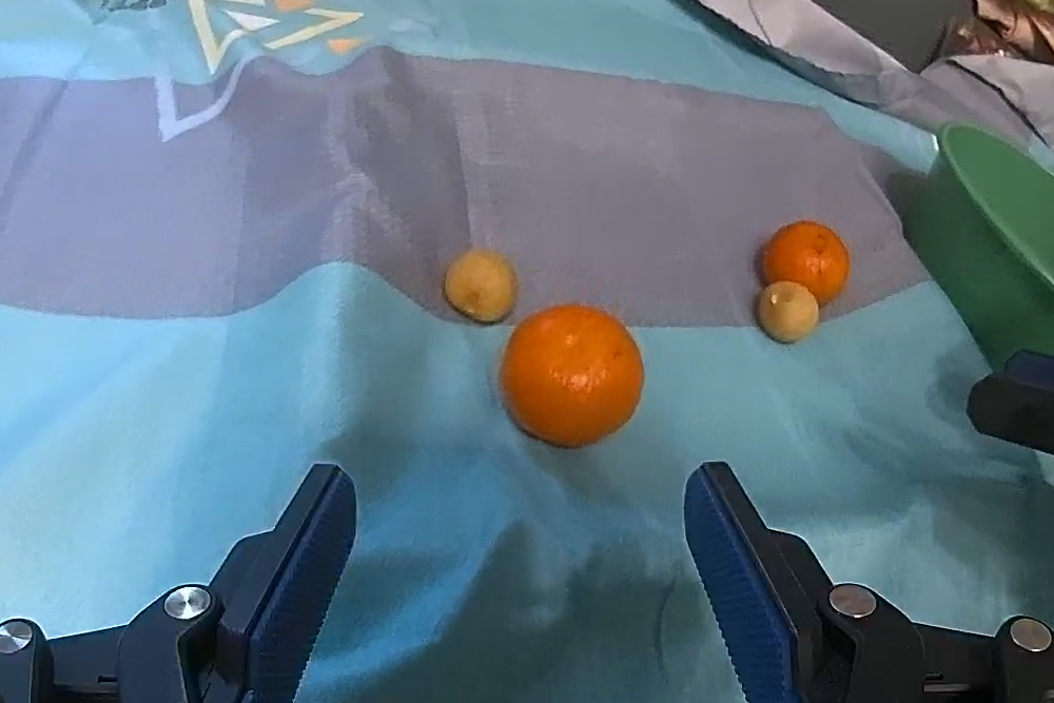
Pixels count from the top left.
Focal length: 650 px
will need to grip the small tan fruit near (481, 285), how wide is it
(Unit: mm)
about 28 mm

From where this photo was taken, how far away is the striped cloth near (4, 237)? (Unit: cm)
about 20.4 cm

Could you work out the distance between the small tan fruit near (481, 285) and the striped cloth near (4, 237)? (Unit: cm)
about 20.3 cm

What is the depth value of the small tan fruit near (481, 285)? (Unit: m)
about 0.230 m

